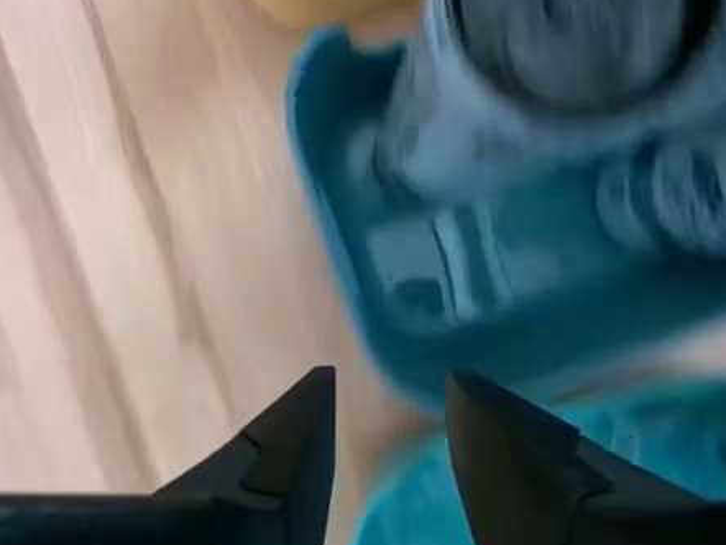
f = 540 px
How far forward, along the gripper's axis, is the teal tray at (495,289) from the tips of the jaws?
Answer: Estimated 14.6 centimetres.
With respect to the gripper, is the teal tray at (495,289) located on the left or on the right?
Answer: Easy: right.
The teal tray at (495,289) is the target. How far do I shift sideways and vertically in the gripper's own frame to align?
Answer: You'd move 6.3 centimetres right and 3.4 centimetres down.
